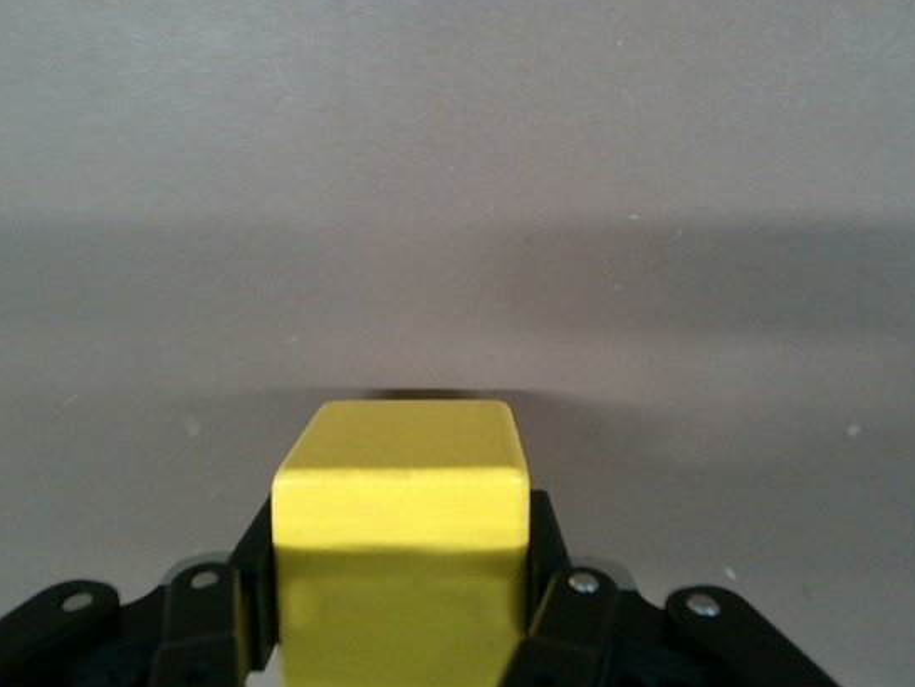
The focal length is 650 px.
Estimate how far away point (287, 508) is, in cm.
13.0
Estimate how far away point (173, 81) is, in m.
0.17
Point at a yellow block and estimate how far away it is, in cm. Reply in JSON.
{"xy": [400, 533], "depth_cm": 13.1}
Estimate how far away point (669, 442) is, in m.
0.18
